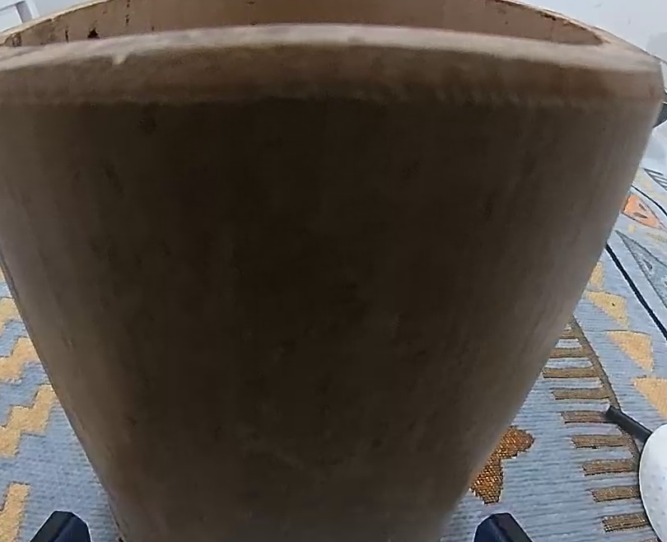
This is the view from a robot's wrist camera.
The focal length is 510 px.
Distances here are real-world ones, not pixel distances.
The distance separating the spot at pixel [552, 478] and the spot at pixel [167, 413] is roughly 13.6 cm.
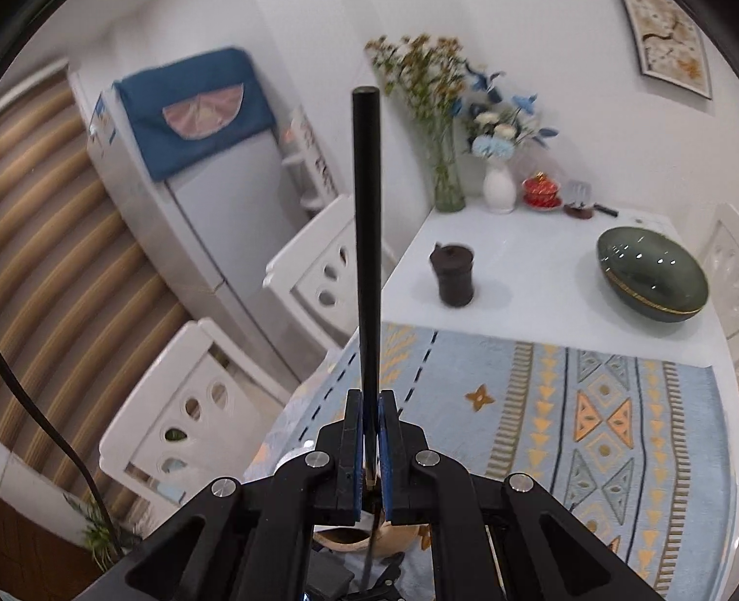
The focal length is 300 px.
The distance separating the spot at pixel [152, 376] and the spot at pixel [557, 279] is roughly 78.7 cm.
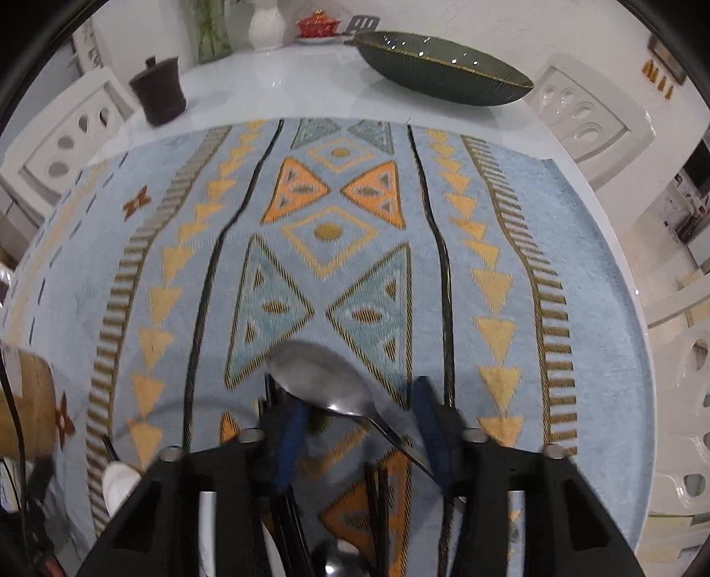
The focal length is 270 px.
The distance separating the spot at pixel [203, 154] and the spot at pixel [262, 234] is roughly 15.5 cm.
